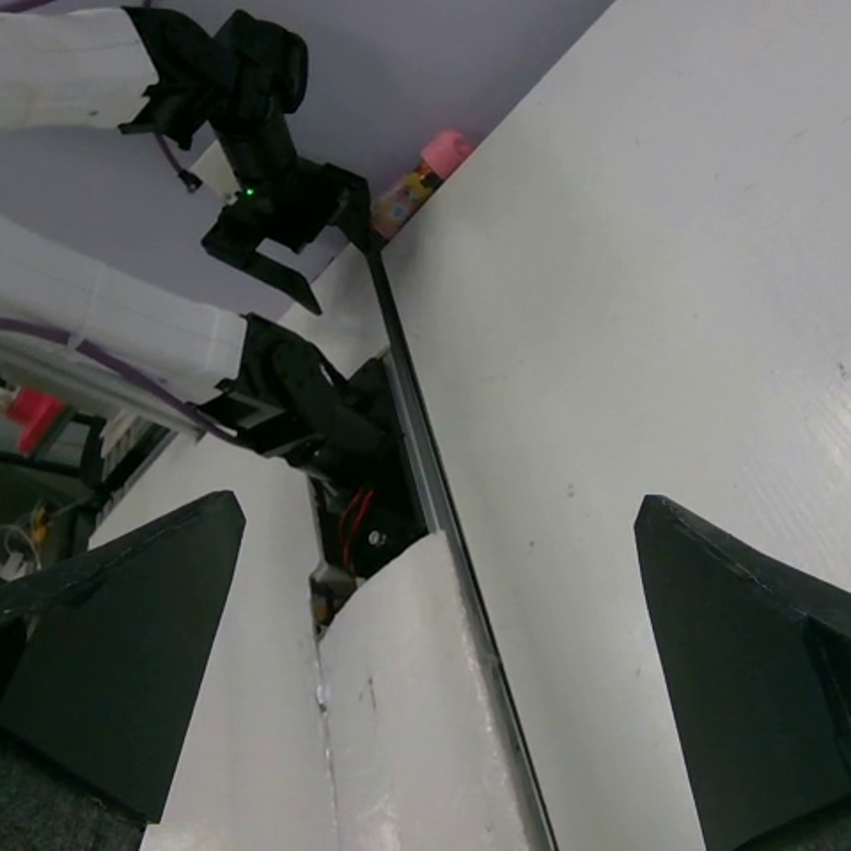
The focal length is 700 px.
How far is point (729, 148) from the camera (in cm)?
44.1
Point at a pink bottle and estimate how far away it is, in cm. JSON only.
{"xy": [449, 149], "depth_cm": 67.2}
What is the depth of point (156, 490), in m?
0.869
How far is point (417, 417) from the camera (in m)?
0.554
